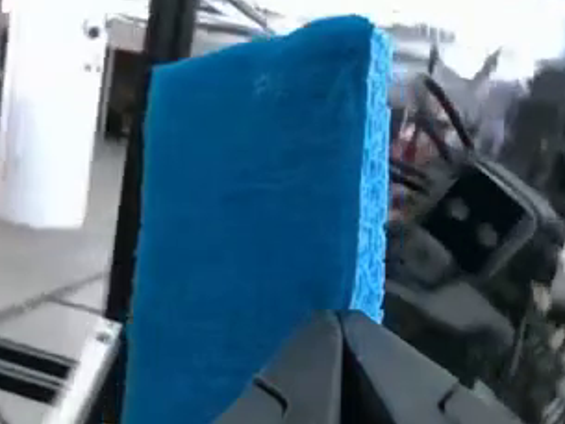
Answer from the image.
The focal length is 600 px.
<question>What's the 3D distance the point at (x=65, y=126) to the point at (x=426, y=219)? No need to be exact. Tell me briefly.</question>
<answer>Somewhere around 3962 millimetres.</answer>
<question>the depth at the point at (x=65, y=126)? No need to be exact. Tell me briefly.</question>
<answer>Around 3910 millimetres.</answer>
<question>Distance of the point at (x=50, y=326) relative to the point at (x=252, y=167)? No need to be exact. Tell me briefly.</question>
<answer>approx 3061 millimetres</answer>
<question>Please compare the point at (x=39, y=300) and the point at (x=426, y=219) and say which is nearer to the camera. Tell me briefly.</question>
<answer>The point at (x=426, y=219), by the look of it.</answer>
